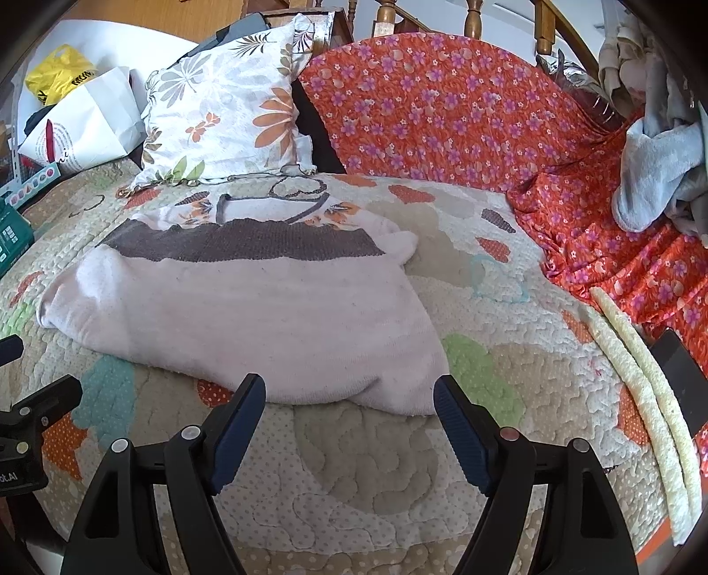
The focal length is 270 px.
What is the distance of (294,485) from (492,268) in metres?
0.33

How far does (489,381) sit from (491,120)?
565mm

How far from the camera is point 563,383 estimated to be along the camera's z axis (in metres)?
0.19

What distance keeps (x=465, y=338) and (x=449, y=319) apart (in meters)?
0.03

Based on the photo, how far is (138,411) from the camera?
0.13 meters

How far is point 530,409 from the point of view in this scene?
16.9 cm

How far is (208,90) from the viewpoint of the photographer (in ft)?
1.25

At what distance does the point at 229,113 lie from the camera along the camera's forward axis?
15.84 inches

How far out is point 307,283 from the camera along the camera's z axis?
0.22 metres

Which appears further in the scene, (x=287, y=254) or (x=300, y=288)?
(x=287, y=254)

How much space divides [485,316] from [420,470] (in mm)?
175

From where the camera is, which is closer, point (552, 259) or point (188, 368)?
point (188, 368)

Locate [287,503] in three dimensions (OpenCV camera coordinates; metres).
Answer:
(-0.033, 0.106, 0.115)

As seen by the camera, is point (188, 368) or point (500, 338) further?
point (500, 338)

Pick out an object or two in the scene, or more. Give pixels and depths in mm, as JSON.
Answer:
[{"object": "floral pillow", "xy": [230, 106], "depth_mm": 396}, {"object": "orange flowered cloth", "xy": [443, 111], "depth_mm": 450}]

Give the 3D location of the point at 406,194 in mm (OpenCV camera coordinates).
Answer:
(100, -195, 448)

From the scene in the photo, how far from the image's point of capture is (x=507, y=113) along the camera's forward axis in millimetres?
414

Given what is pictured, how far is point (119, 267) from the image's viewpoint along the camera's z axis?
195 millimetres
